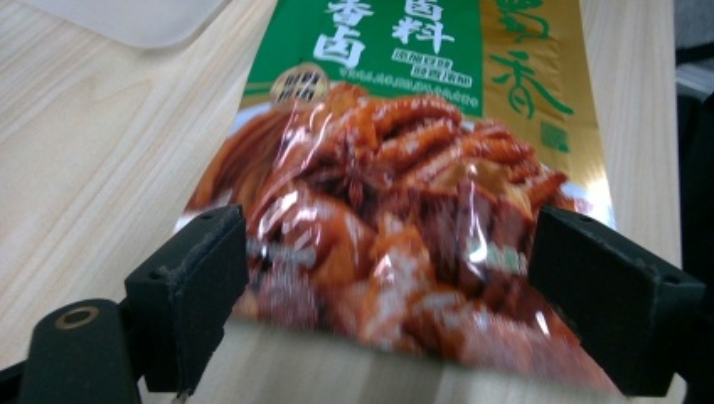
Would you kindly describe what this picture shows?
A shiny green and gold packet with Chinese writing and a picture of reddish-brown cooked food lies on a light wood-grain table, with black gripper fingers in the foreground and part of a translucent plastic item at the top left.
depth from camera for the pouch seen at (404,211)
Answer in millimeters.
135mm
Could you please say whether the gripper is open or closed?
The gripper is open.
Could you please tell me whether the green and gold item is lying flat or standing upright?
It is lying flat.
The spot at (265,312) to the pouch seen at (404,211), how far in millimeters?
60mm
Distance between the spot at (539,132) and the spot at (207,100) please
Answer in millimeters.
146mm
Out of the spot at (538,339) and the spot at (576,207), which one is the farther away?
the spot at (576,207)
